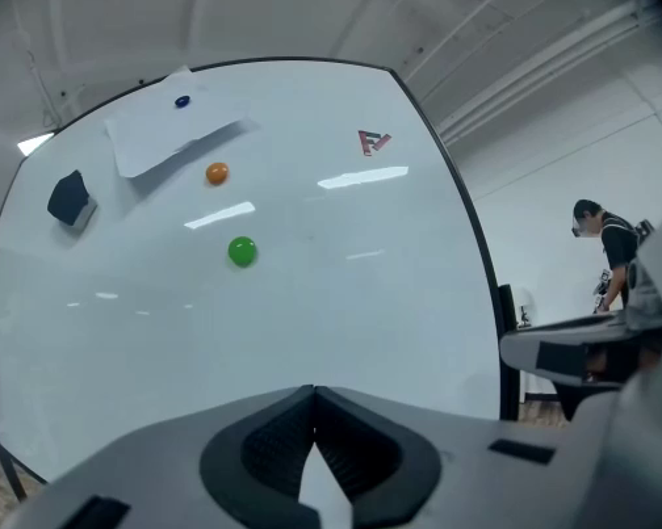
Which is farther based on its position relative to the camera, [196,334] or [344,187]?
[344,187]

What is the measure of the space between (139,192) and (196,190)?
9.7 centimetres

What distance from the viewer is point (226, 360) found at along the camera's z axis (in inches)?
6.85

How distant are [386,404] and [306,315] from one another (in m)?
0.136

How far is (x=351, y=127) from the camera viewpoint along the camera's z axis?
1.002 feet

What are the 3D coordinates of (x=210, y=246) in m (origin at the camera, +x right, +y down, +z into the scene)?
(-0.138, -0.024, 0.207)

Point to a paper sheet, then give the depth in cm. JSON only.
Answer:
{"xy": [168, 137], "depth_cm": 23.9}

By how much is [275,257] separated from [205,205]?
0.383 feet

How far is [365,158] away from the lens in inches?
11.33

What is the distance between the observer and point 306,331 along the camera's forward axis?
0.199m

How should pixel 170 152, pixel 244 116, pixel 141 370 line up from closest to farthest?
pixel 141 370 → pixel 170 152 → pixel 244 116

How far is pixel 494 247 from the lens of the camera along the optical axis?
6.353 ft

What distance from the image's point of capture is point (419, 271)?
247 millimetres

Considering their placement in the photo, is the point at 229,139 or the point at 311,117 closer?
the point at 229,139

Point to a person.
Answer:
(614, 259)

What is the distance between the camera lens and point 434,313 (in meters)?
0.234

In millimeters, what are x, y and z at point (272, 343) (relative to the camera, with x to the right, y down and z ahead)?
(-60, 81, 189)

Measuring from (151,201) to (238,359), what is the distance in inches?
9.52

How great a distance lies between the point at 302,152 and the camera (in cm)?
27.0
